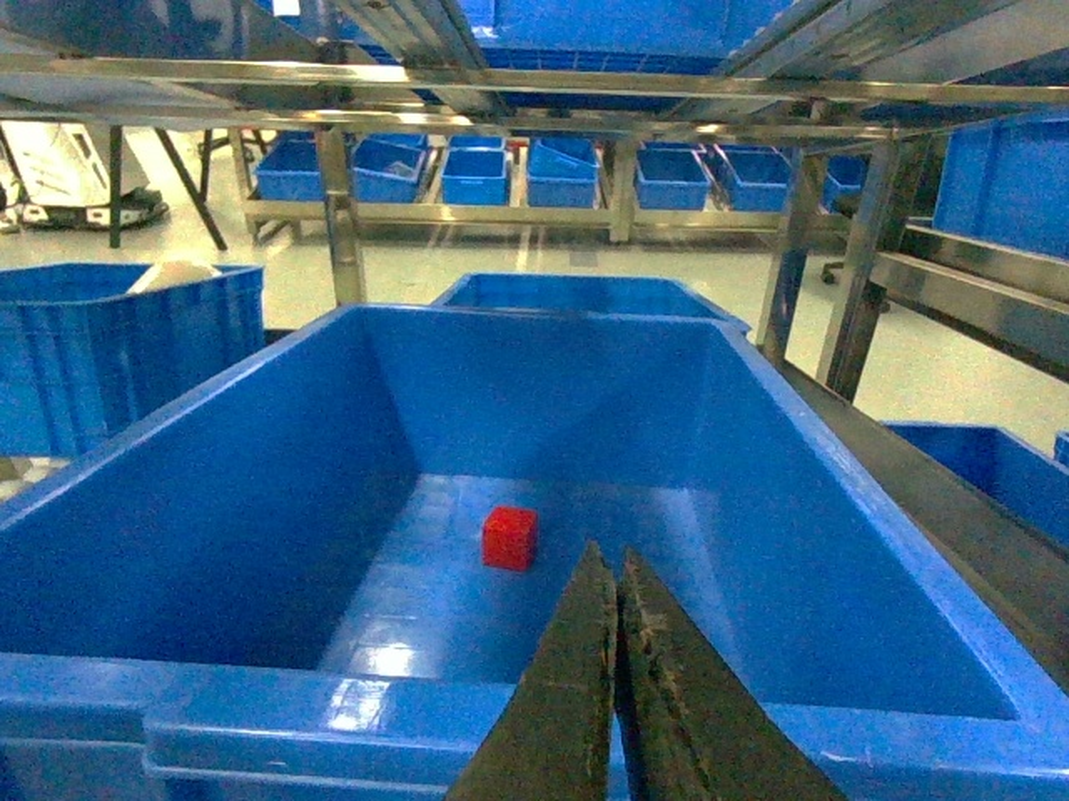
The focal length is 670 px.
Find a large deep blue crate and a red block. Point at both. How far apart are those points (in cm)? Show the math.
Large deep blue crate: at (480, 291), depth ≈ 99.9 cm
Red block: at (510, 529), depth ≈ 51.2 cm
Difference in the image plane ≈ 28.3 cm
Depth difference = 99.9 - 51.2 = 48.7 cm
Total distance = √(difference in the image plane² + depth difference²) = √(28.3² + 48.7²) = 56.3 cm
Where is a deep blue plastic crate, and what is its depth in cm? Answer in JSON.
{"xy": [94, 357], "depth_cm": 66.0}
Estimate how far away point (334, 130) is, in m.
0.90
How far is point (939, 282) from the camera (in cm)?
77.5
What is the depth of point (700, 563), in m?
0.54
